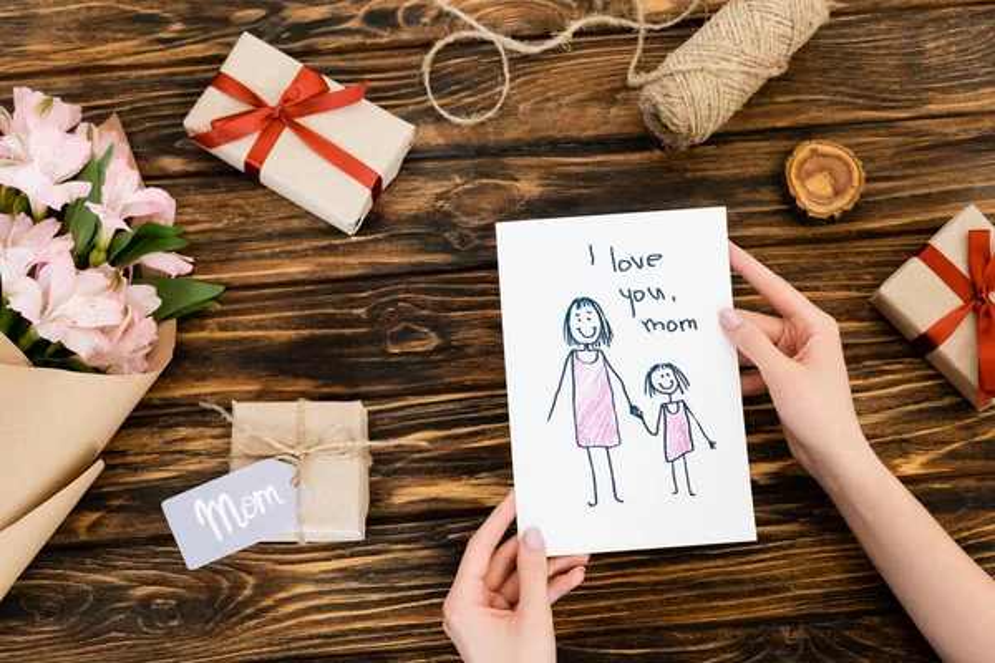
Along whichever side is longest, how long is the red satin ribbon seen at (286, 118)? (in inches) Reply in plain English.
It's about 5.2 inches long.
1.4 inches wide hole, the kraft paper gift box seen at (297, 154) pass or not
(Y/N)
N
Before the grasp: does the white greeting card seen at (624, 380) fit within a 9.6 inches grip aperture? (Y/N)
Y
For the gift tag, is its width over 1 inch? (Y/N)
Y
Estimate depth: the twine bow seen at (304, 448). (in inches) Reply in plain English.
About 27.7 inches.
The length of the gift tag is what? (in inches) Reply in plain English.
That's around 3.5 inches.
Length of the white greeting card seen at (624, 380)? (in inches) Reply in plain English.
I'd put the white greeting card seen at (624, 380) at 8.4 inches.
